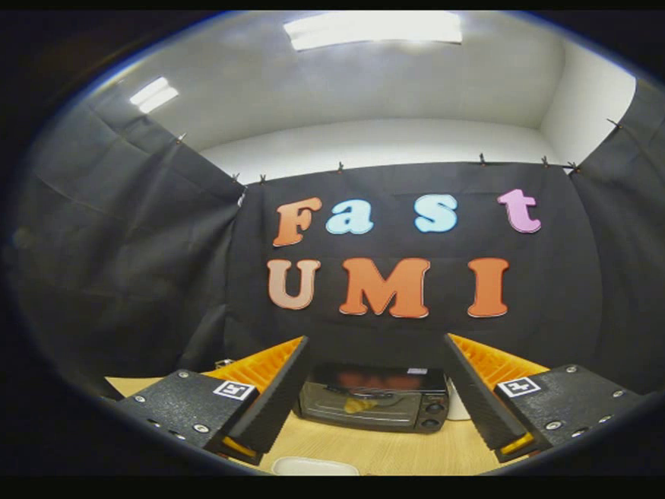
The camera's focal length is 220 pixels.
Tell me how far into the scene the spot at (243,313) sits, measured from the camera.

approx. 1.090 m

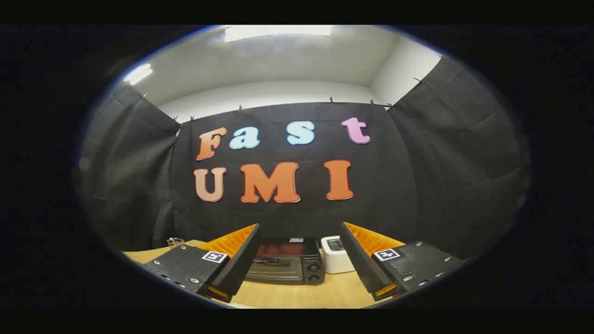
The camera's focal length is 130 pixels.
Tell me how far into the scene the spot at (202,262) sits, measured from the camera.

approx. 0.057 m

